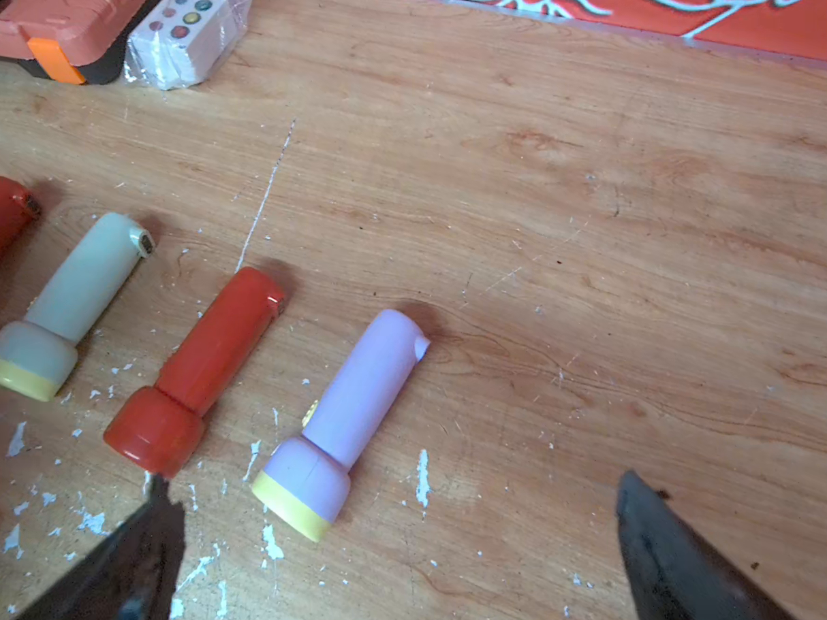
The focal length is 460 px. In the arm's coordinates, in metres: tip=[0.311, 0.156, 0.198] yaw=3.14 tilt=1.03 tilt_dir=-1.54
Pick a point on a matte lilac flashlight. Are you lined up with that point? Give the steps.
Matte lilac flashlight: pixel (300, 484)
Spot straight below the gripper: (415, 547)
Error right in the picture ≈ -0.057 m
Error up in the picture ≈ 0.023 m
Picture right, in the arm's axes = (cos(yaw), sin(yaw)) = (cos(3.14), sin(3.14)) = (-1.000, 0.002)
Picture up, in the arm's axes = (-sin(yaw), cos(yaw)) = (-0.002, -1.000)
Move = error right × picture right + error up × picture up = -0.057 × (-1.000, 0.002) + 0.023 × (-0.002, -1.000) = (0.057, -0.023) m
Target = tip + move = (0.311, 0.156) + (0.057, -0.023) = (0.368, 0.133) m
Length of the move = √(0.057² + (-0.023)²) = 0.061 m
Lined up (within 0.02 m)? 0.061 ≥ 0.02, so no
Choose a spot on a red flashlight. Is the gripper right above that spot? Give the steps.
Red flashlight: pixel (155, 431)
Spot straight below the gripper: (415, 547)
Error right in the picture ≈ -0.141 m
Error up in the picture ≈ 0.049 m
Picture right, in the arm's axes = (cos(yaw), sin(yaw)) = (cos(3.14), sin(3.14)) = (-1.000, 0.002)
Picture up, in the arm's axes = (-sin(yaw), cos(yaw)) = (-0.002, -1.000)
Move = error right × picture right + error up × picture up = -0.141 × (-1.000, 0.002) + 0.049 × (-0.002, -1.000) = (0.141, -0.049) m
Target = tip + move = (0.311, 0.156) + (0.141, -0.049) = (0.452, 0.107) m
Length of the move = √(0.141² + (-0.049)²) = 0.149 m
Lined up (within 0.02 m)? 0.149 ≥ 0.02, so no
